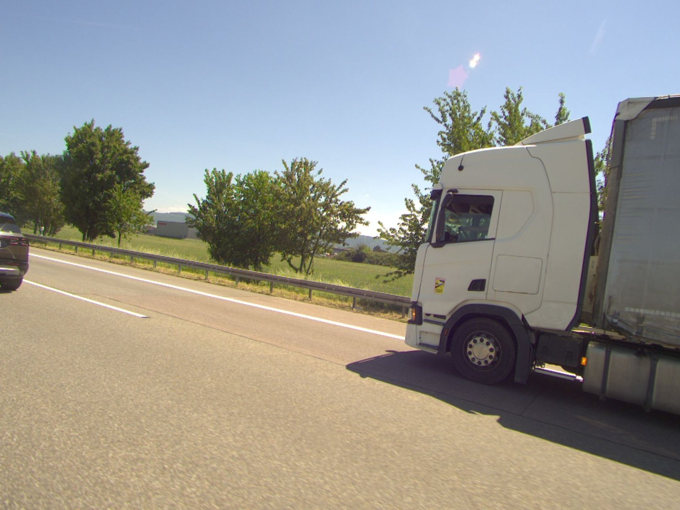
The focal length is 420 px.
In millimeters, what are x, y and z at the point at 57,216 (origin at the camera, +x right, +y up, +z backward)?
(-24439, 3142, -37723)

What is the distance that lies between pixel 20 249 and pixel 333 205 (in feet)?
55.4

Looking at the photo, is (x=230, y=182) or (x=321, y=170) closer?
(x=321, y=170)

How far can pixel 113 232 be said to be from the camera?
33.0 metres

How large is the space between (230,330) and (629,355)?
21.6 ft

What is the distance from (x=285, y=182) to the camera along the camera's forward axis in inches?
952

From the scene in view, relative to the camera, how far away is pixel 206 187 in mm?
26438

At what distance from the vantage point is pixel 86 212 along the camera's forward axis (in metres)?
34.9

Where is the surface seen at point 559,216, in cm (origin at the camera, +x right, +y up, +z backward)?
(316, 54, -589)

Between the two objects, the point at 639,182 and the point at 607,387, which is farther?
the point at 607,387

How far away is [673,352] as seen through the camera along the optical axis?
6.15m

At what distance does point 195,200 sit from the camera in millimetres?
26803

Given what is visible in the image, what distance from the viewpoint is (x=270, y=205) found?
25006 mm

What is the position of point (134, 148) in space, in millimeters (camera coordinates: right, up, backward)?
(-17935, 8898, -37790)

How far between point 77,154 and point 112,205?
4579 mm

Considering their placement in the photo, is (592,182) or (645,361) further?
(592,182)

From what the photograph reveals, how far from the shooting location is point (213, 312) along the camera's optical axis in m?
10.3

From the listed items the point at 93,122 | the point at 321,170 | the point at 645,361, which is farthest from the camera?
the point at 93,122

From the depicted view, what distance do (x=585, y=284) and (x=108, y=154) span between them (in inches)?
1482

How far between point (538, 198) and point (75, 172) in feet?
123

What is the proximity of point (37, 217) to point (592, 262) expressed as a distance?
47295mm

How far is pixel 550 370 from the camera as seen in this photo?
5.73 m

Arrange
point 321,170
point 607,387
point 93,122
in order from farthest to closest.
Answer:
point 93,122 → point 321,170 → point 607,387
